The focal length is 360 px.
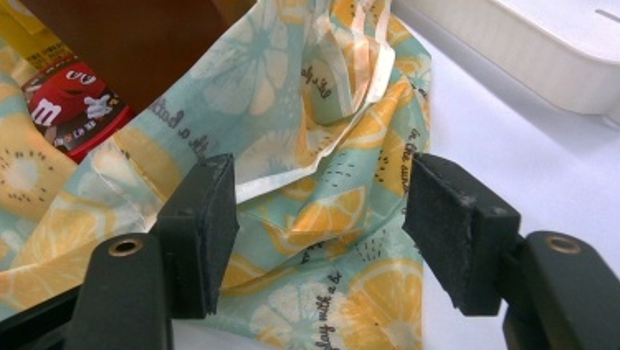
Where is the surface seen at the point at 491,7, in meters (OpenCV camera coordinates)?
(0.090, -0.083, 0.178)

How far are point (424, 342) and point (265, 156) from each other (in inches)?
3.64

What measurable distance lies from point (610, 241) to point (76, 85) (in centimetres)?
22.0

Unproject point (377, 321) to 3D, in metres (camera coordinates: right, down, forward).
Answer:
(0.025, 0.054, 0.133)

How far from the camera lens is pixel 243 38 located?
9.8cm

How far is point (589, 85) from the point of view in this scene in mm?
156

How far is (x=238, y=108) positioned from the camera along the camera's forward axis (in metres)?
0.11

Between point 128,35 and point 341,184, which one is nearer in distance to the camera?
point 128,35

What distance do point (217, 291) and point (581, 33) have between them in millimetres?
232

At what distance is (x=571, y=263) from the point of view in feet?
0.20

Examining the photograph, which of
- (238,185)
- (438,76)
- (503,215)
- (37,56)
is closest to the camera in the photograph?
(503,215)

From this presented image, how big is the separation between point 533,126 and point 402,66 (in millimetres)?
72

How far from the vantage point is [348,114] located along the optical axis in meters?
0.16

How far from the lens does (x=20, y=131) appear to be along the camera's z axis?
12.4 centimetres

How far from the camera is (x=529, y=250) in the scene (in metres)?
0.07

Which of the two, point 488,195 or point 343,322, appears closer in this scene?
point 488,195

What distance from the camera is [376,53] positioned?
17.1 centimetres

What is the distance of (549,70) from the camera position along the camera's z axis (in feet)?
0.55

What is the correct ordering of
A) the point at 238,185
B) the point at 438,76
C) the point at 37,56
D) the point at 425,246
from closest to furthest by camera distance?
the point at 425,246, the point at 238,185, the point at 37,56, the point at 438,76

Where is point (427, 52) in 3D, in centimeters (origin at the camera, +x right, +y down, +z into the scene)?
(6.5, -6.9, 20.0)

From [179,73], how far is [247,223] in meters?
0.05
